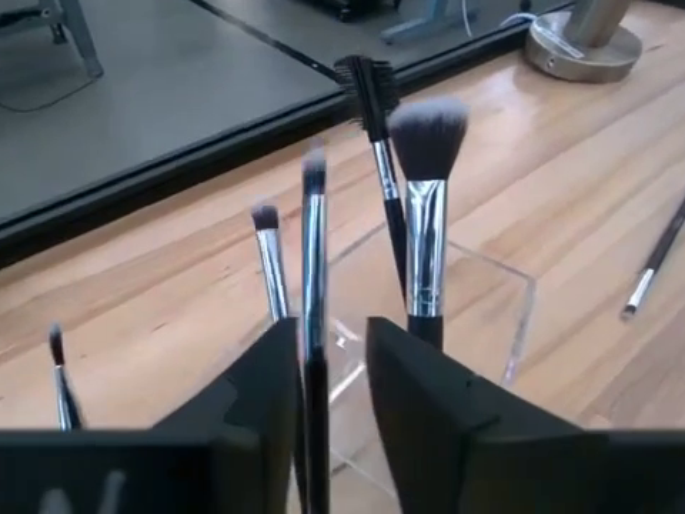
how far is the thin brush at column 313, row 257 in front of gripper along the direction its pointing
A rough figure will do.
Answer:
3 cm
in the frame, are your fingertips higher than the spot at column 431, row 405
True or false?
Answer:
true
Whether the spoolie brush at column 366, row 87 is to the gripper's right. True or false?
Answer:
true
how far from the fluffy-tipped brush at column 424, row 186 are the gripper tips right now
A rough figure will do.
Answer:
7 cm
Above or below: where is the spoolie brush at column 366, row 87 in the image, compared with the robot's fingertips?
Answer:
above
